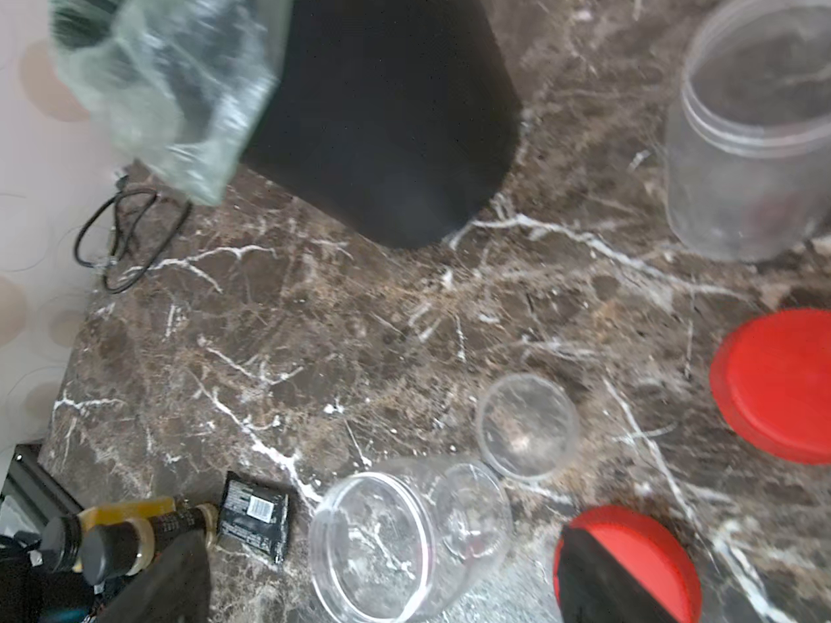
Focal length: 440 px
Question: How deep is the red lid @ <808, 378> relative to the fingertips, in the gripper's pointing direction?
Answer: 11.2 centimeters

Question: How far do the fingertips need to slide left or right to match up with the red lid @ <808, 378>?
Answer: 20.1 centimeters to the right

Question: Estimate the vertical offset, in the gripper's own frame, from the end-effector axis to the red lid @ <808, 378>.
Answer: 3.5 centimeters down

